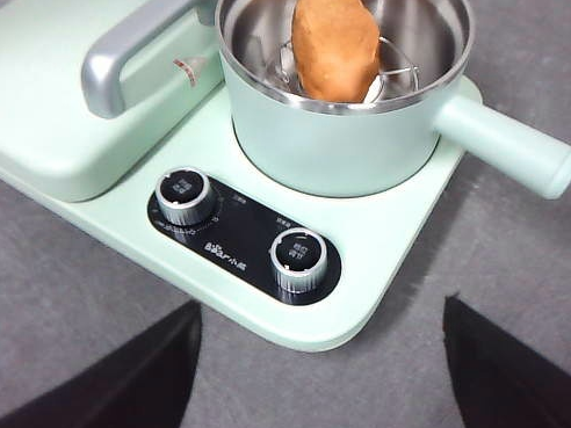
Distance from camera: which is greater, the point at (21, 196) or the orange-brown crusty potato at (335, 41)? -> the point at (21, 196)
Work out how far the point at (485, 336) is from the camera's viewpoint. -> 9.8 centimetres
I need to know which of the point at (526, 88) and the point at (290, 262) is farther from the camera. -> the point at (526, 88)
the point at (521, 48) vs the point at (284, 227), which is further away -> the point at (521, 48)
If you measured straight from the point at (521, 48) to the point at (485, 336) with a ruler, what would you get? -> 49.5 centimetres
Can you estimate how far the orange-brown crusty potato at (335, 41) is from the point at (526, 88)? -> 26.4 centimetres
